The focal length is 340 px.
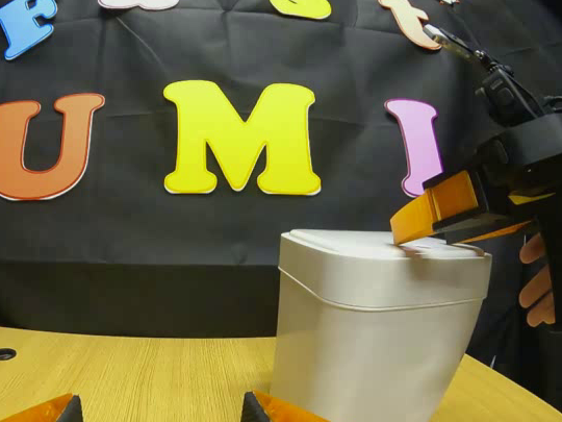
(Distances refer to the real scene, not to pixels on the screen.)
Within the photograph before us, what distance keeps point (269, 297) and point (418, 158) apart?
22.14 inches

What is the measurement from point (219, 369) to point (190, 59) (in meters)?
0.795

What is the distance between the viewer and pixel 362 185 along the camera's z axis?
84.9 centimetres

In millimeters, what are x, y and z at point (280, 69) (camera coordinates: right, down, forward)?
(28, -436, 844)

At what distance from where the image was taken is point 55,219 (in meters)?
0.613

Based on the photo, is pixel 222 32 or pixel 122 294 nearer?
pixel 122 294

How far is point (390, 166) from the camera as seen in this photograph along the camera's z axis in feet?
2.790

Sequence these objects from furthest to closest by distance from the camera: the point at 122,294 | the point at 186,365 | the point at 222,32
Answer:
1. the point at 222,32
2. the point at 122,294
3. the point at 186,365

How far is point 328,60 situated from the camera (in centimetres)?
90.3

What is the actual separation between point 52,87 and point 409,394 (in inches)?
37.59

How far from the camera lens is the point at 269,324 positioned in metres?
0.702

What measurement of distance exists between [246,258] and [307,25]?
824 mm

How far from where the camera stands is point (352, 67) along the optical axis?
900 mm

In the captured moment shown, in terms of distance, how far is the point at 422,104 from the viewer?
0.848 metres

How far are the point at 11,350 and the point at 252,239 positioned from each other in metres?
0.569

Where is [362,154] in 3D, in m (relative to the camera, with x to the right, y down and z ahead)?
(0.223, -0.170, 0.863)

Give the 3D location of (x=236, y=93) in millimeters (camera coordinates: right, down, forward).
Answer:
(-90, -336, 791)

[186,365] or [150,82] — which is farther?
[150,82]

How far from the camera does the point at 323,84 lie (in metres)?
0.882

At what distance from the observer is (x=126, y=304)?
2.005 feet

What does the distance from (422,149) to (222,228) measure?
581 mm

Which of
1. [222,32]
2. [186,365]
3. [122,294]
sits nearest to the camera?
[186,365]
